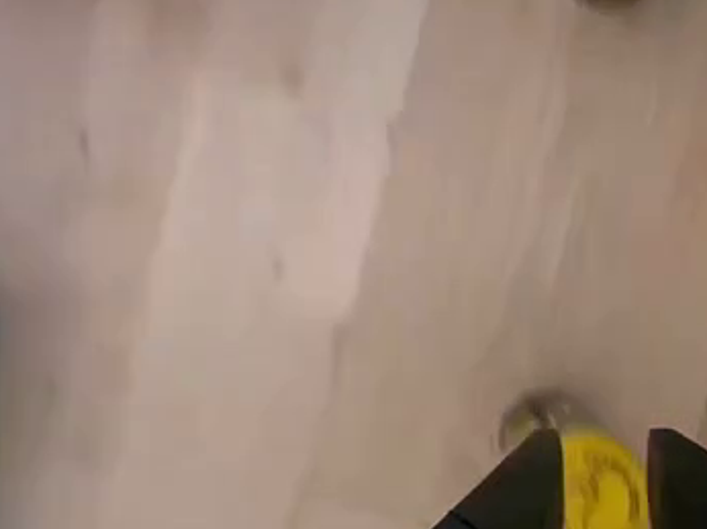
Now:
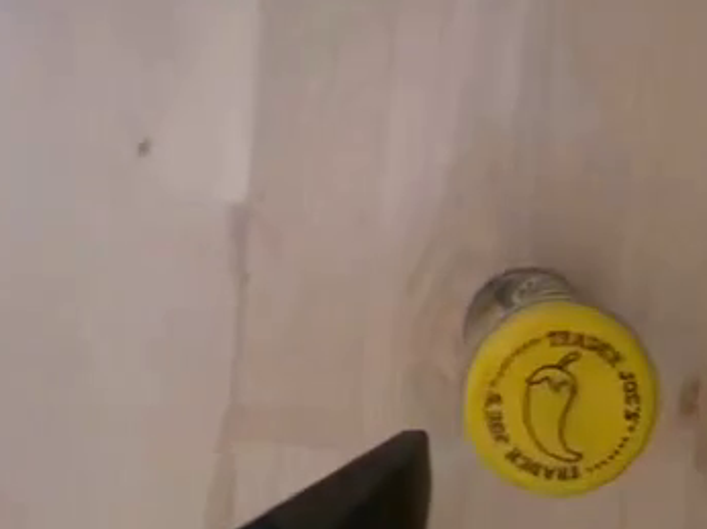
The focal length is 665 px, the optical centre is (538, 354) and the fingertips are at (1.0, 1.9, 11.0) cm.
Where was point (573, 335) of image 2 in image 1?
[600, 459]
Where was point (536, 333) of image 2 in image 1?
[577, 454]
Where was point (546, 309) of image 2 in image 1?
[582, 437]
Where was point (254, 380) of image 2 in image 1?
[328, 462]
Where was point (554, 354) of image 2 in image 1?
[587, 471]
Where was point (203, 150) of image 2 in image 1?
[322, 276]
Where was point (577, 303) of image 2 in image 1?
[598, 431]
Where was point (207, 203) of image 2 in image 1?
[319, 316]
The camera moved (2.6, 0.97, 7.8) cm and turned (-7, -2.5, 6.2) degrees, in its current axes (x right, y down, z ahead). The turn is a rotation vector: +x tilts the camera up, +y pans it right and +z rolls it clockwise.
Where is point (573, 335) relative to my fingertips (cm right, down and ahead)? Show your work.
In image 1: (600, 459)
Lens distortion: small
Corrected for the turn = (600, 459) rotated by (7, 2.5, -6.2) degrees = (635, 369)
Disparity in x = 635 - 573 = 62 px
Pixels from centre = 635 - 538 = 97 px
Depth = (focal length * move right - pixels from centre * move ahead) / disparity = (665 * 2.6 - 97 * 7.8) / 62 = (1729 - 756.6) / 62 = 972.4 / 62 = 15.7 cm
Right of the camera = (x - centre x) * depth / focal length = (573 - 538) * 15.7 / 665 = 0.8 cm
Down from the camera = (y - centre y) * depth / focal length = (335 - 354) * 15.7 / 665 = -0.4 cm
From the fingertips = (right, down, depth) - fingertips = (0.8, -0.4, 15.7) - (1.0, 1.9, 11.0) = (-0.2, -2.3, 4.7) cm
Is that point where the fingertips would close? no
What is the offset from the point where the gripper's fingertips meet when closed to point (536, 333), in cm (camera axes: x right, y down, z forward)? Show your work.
In image 1: (577, 454)
Lens distortion: small
Corrected for the turn = (577, 454) rotated by (7, 2.5, -6.2) degrees = (612, 366)
Disparity in x = 612 - 536 = 76 px
Pixels from centre = 612 - 538 = 74 px
Depth = (focal length * move right - pixels from centre * move ahead) / disparity = (665 * 2.6 - 74 * 7.8) / 76 = (1729 - 577.2) / 76 = 1151.8 / 76 = 15.2 cm
Right of the camera = (x - centre x) * depth / focal length = (536 - 538) * 15.2 / 665 = 0.0 cm
Down from the camera = (y - centre y) * depth / focal length = (333 - 354) * 15.2 / 665 = -0.5 cm
From the fingertips = (right, down, depth) - fingertips = (0.0, -0.5, 15.2) - (1.0, 1.9, 11.0) = (-1.0, -2.4, 4.2) cm
Is that point where the fingertips would close? no
